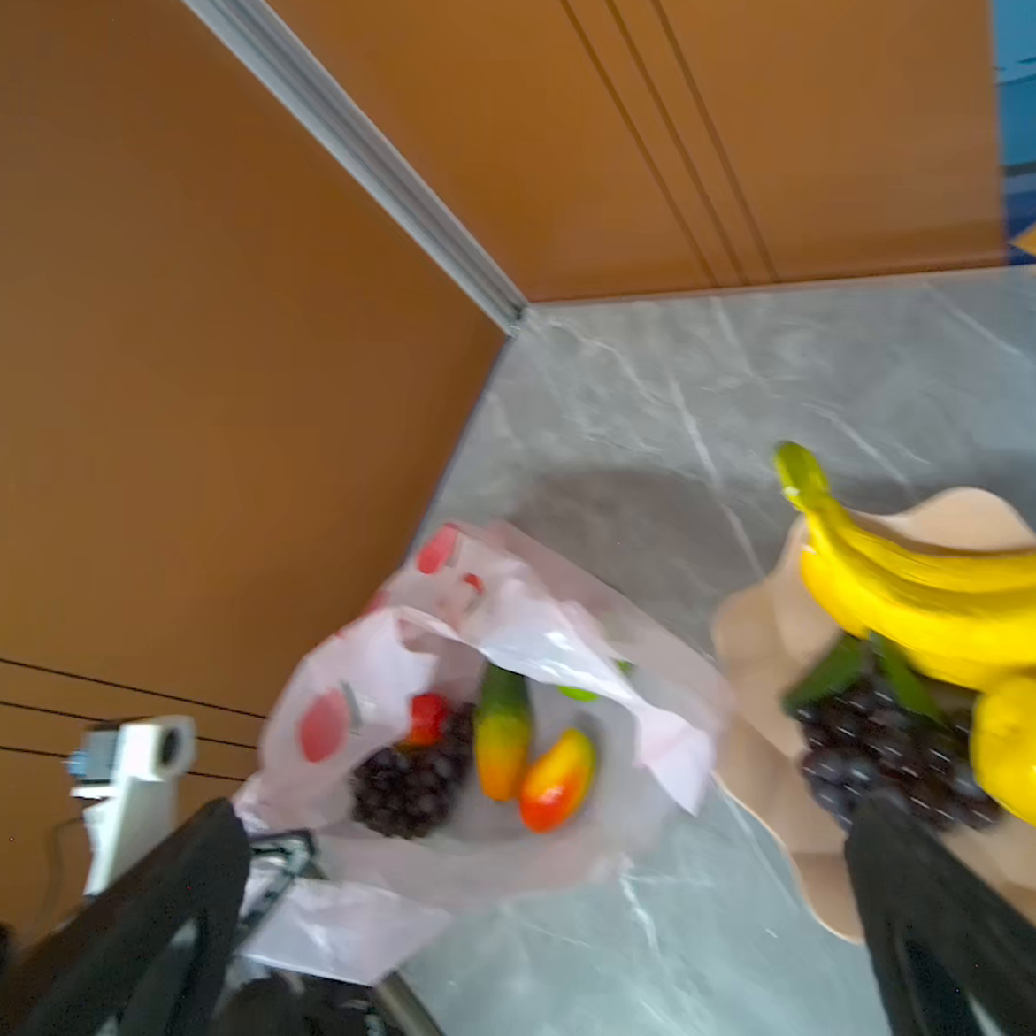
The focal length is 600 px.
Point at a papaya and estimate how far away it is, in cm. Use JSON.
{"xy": [503, 726], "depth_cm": 54.9}
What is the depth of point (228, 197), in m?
0.641
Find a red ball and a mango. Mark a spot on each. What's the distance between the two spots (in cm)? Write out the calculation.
Red ball: at (425, 717), depth ≈ 58.8 cm
Mango: at (559, 779), depth ≈ 48.8 cm
Gap in the image plane ≈ 13.2 cm
Depth gap = 58.8 − 48.8 = 10.0 cm
Straight-line distance = √(gap in the image plane² + depth gap²) = √(13.2² + 10.0²) = 16.6 cm
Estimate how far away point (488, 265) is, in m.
0.859
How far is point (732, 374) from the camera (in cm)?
61.2
